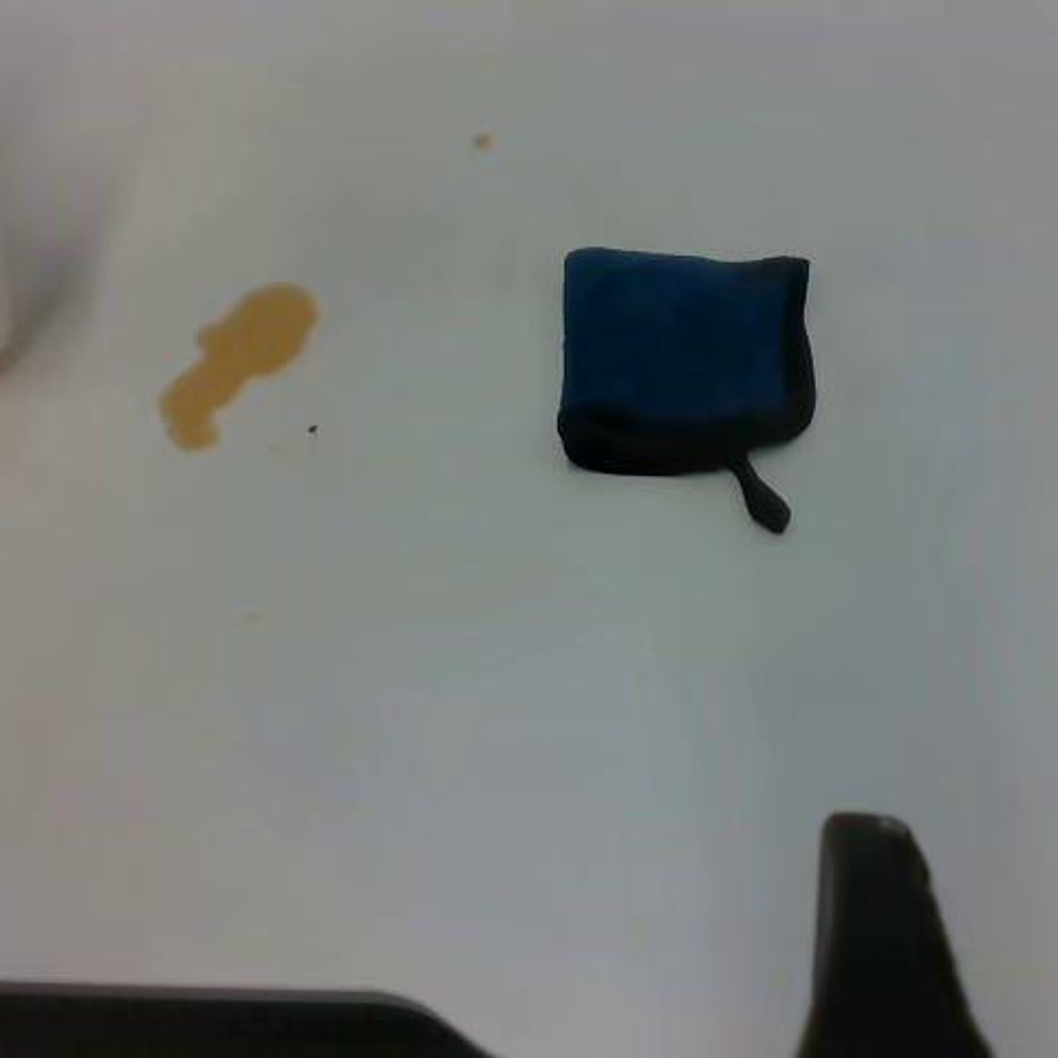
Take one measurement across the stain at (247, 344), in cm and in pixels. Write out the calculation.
Physical size ≈ 9.3 cm
Endpoints: (168, 428), (300, 289)
Apparent size = √((300 − 168)² + (428 − 289)²) = 192 px
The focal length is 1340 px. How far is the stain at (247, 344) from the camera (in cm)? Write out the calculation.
Depth = focal length × physical size ÷ apparent size = 1340 × 9.3 ÷ 192 = 64.9 cm
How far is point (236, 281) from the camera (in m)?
0.645
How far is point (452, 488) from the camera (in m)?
0.574
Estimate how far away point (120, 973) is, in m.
0.472
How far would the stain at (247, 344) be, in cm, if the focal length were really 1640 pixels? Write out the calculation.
Depth = focal length × physical size ÷ apparent size = 1640 × 9.3 ÷ 192 = 79.4 cm
